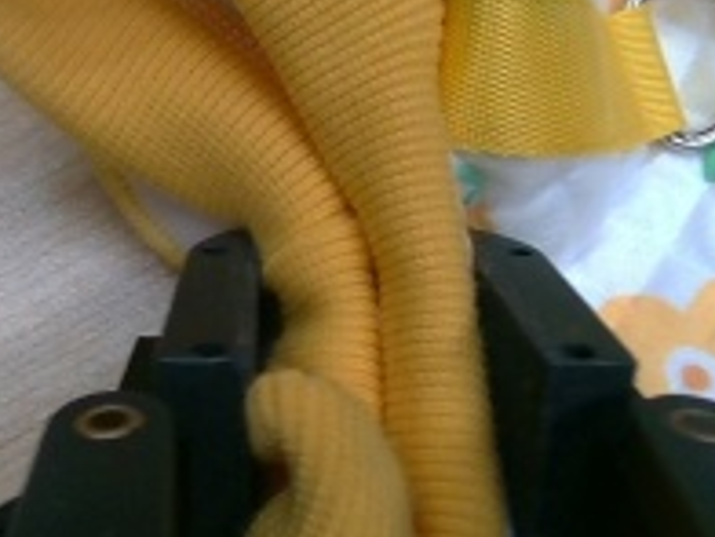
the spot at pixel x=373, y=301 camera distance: 9 centimetres
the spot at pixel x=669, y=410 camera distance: 7 centimetres
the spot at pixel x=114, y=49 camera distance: 10 centimetres
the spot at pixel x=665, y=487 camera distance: 6 centimetres
